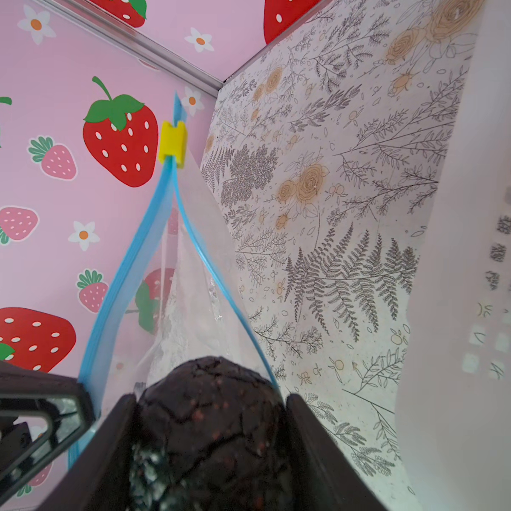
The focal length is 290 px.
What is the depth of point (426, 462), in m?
0.103
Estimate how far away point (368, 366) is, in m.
0.234
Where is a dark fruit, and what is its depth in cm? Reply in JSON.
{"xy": [210, 449], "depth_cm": 6.7}
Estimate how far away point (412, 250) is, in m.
0.224
